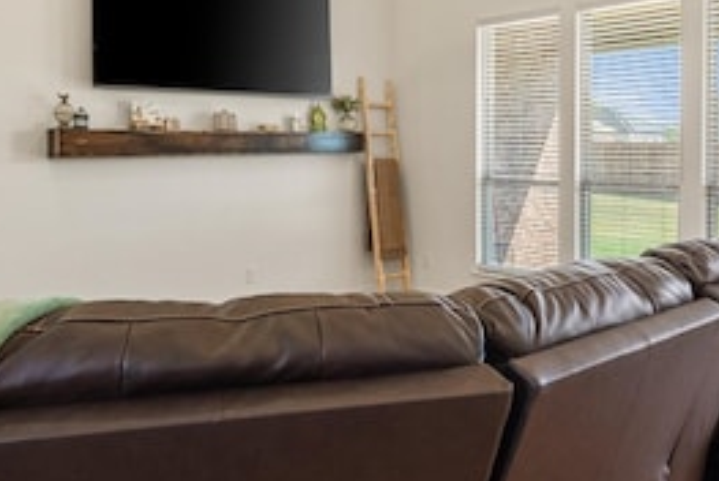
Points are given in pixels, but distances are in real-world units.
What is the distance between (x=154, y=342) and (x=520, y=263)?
4692 millimetres

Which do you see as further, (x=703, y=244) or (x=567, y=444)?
(x=703, y=244)

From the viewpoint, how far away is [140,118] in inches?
188

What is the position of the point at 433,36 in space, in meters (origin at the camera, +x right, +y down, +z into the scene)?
(0.62, -1.69, 5.85)

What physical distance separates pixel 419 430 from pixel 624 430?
2.02 feet

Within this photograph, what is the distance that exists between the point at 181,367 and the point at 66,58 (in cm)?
393

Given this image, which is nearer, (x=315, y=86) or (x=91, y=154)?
(x=91, y=154)

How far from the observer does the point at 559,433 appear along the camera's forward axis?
1.36 meters

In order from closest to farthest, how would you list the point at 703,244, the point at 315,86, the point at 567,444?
the point at 567,444 → the point at 703,244 → the point at 315,86

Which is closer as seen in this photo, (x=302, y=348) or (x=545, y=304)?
(x=302, y=348)

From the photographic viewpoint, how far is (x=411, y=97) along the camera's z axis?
20.0 ft

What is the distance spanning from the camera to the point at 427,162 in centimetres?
605

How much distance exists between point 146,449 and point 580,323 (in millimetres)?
827

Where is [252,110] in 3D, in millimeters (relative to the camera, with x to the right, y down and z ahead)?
(-763, -973, 5381)

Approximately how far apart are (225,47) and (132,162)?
101 cm

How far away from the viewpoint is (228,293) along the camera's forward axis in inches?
213

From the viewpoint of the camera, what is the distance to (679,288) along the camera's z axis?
1733 mm

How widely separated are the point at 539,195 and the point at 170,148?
2.64 meters

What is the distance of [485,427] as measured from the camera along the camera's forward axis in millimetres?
1207

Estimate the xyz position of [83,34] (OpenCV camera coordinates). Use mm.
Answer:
(-1683, -1291, 4556)

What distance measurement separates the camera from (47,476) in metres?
1.06

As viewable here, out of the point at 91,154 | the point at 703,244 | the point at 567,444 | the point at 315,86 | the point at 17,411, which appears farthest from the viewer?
the point at 315,86

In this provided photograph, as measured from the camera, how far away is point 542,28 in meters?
5.17
